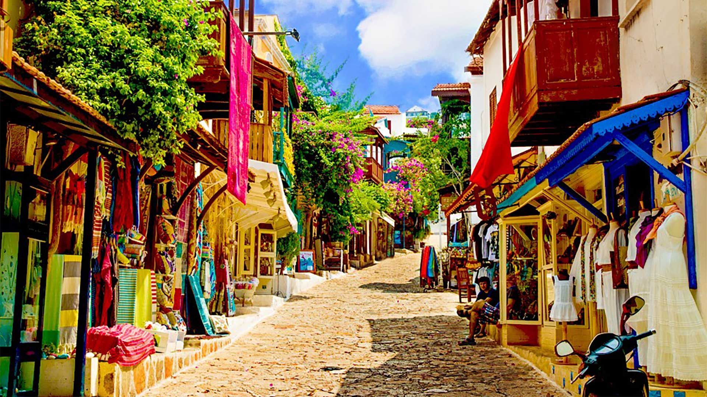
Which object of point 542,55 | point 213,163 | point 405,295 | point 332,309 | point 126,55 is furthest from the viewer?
point 405,295

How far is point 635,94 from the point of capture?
9109 millimetres

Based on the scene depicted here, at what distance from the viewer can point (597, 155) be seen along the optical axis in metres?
8.88

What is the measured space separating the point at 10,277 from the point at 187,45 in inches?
133

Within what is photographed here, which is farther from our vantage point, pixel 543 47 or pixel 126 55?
pixel 543 47

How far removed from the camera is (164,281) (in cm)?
1249

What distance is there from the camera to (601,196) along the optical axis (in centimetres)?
1107

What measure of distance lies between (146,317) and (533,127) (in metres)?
6.76

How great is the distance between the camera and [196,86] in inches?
485

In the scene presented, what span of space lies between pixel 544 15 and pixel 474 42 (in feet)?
35.8

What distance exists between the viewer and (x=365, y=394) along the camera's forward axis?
370 inches

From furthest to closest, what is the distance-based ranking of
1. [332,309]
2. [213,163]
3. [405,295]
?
[405,295] > [332,309] > [213,163]

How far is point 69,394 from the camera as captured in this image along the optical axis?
7879 mm

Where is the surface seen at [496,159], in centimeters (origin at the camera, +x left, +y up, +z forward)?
(-220, 60, 1134)

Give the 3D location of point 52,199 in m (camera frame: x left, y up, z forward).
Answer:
(3.43, -0.01, 8.42)

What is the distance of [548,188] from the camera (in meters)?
10.5

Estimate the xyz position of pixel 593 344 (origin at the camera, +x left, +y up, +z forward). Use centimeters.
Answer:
(-162, -99, 498)

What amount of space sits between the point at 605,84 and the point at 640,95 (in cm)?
102

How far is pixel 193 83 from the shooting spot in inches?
478

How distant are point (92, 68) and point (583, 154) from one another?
542 centimetres

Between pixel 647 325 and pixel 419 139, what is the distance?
2981 cm

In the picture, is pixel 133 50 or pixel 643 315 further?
pixel 133 50

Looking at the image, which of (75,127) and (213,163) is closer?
(75,127)
